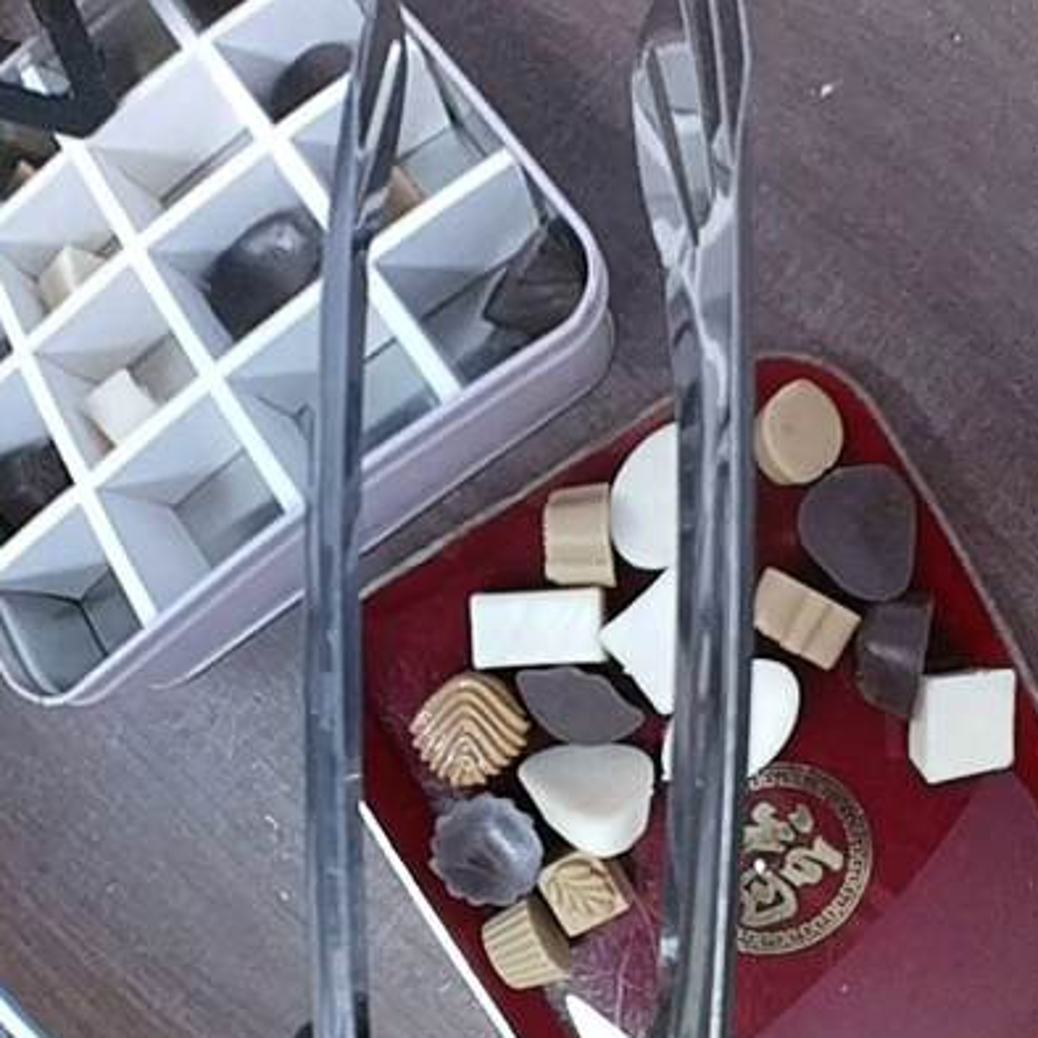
If a hand at the photo's centre reaches for the white divided box near x=164, y=554, does it go left or right?
Left
Using clock directions with 12 straight ahead, is the red tray near x=949, y=989 nearer 9 o'clock or 3 o'clock for someone in front of the camera facing it?
9 o'clock
Scanning this image left to right, as in English, would you reach the red tray near x=949, y=989 before or after the centre?
After
